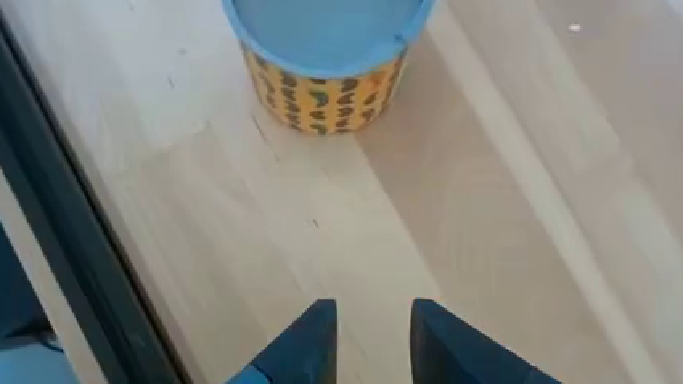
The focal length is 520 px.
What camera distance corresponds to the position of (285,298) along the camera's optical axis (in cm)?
19.8

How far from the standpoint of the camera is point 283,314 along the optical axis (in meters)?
0.20

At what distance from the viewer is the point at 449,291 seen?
0.20m

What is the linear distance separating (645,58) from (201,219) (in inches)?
7.54

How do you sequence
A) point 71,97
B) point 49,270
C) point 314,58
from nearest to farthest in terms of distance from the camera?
point 314,58 → point 49,270 → point 71,97

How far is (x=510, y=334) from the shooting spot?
0.20m

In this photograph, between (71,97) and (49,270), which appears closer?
(49,270)

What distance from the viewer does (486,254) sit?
0.669 ft

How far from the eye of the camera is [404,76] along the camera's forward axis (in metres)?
0.22

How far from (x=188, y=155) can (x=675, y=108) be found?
0.20m

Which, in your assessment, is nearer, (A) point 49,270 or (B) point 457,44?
(A) point 49,270

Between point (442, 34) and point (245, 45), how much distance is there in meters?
0.10

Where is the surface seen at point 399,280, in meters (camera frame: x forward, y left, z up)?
(0.201, -0.022, -0.034)

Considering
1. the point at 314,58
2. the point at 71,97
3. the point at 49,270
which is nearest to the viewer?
the point at 314,58

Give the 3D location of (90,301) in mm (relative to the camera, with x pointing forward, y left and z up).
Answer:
(183, 91, -40)

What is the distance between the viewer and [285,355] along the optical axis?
0.07m

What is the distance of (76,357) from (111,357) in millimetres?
17

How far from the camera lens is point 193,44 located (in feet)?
0.71

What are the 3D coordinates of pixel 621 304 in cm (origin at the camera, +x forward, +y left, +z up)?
(20.2, -10.9, -4.4)

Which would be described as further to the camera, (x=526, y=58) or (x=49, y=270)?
(x=526, y=58)

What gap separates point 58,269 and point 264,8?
11.8cm

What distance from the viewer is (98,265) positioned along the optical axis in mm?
187

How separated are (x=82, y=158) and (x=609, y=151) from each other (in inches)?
8.32
